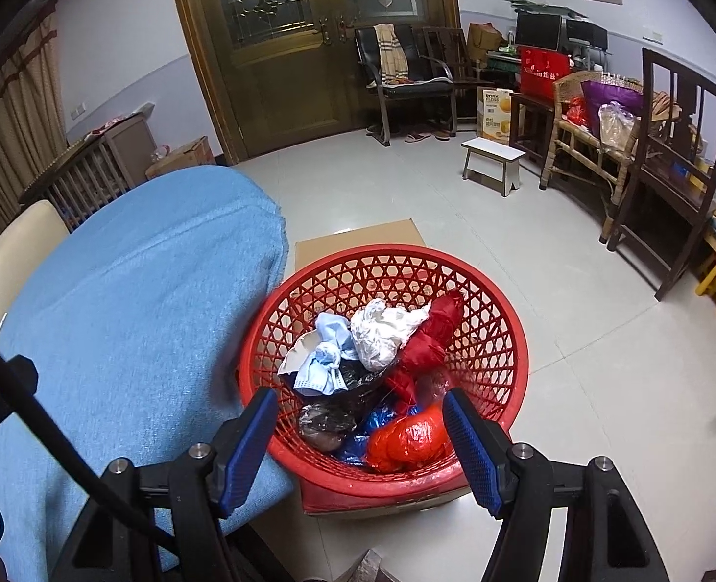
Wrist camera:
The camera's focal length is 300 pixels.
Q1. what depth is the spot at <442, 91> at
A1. Along the camera's viewing axis, the spot at <442, 91> is 5.6 ft out.

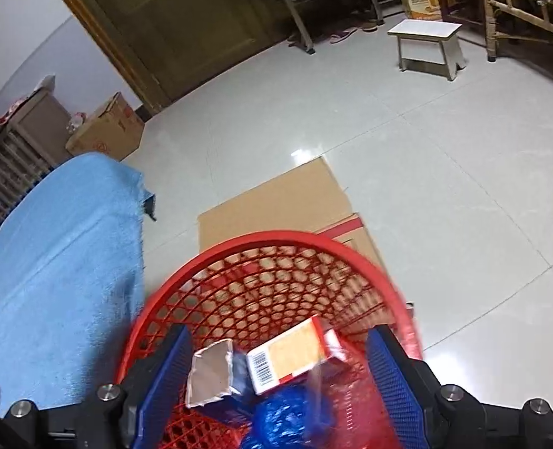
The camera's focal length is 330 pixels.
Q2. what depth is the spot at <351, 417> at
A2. Along the camera's viewing axis, the spot at <351, 417> is 0.8 ft out.

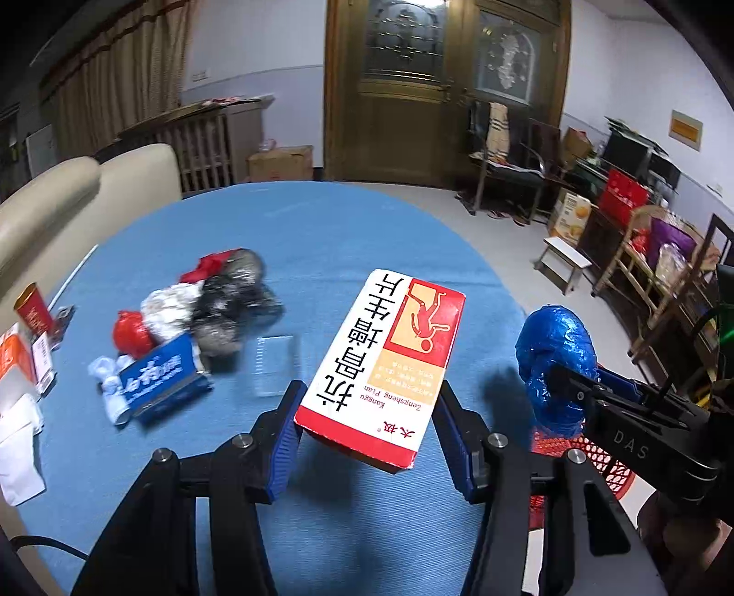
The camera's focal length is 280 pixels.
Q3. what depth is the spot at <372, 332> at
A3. Along the camera's viewing axis, the spot at <372, 332> is 0.3 ft out.

